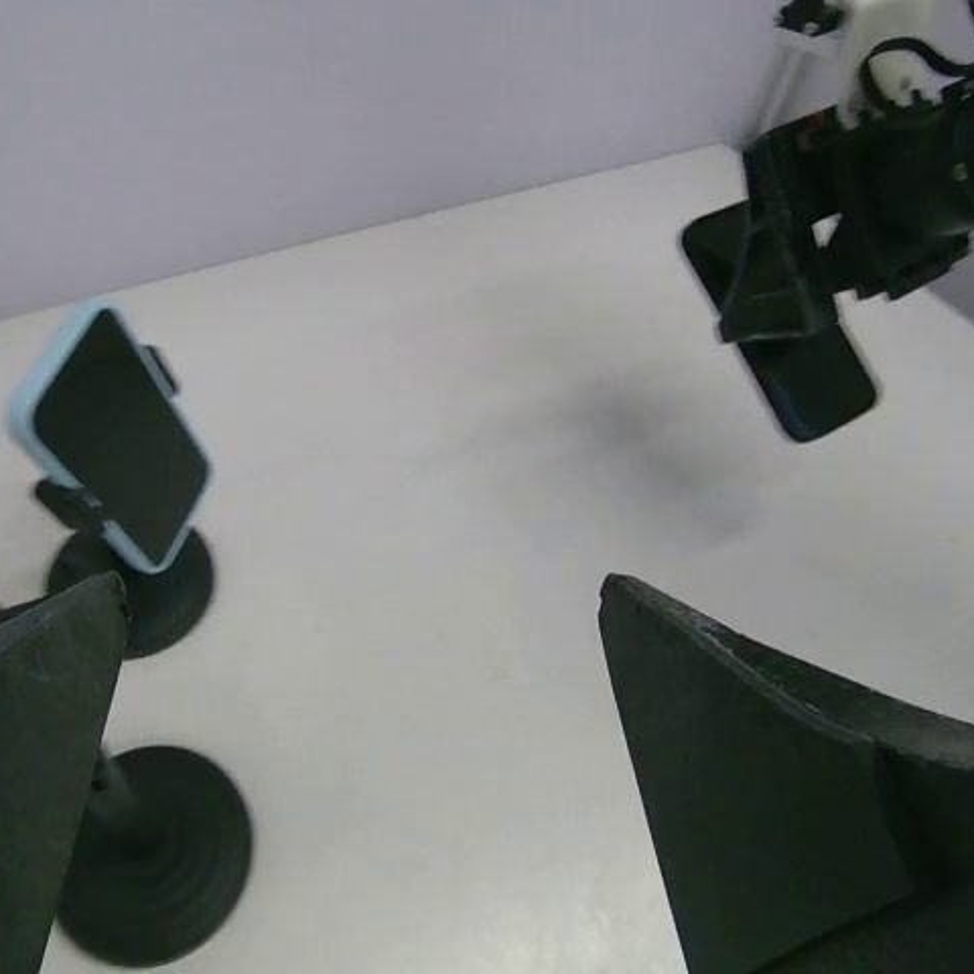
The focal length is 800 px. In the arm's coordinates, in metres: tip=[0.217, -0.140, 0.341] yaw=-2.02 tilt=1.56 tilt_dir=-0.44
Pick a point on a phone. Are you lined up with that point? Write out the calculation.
Phone: at (94, 416)
Going straight down, the gripper lands at: (366, 932)
Offset right in the picture ≈ -0.122 m
Offset up in the picture ≈ 0.168 m
Picture right, in the arm's axes = (cos(yaw), sin(yaw)) = (cos(-2.02), sin(-2.02)) = (-0.434, -0.901)
Picture up, in the arm's axes = (-sin(yaw), cos(yaw)) = (0.901, -0.434)
Move = offset right × picture right + offset up × picture up = -0.122 × (-0.434, -0.901) + 0.168 × (0.901, -0.434) = (0.204, 0.037) m
Target = tip + move = (0.217, -0.140) + (0.204, 0.037) = (0.421, -0.103) m
Length of the move = √(0.204² + 0.037²) = 0.207 m
Lined up (within 0.02 m)? 0.207 ≥ 0.02, so no
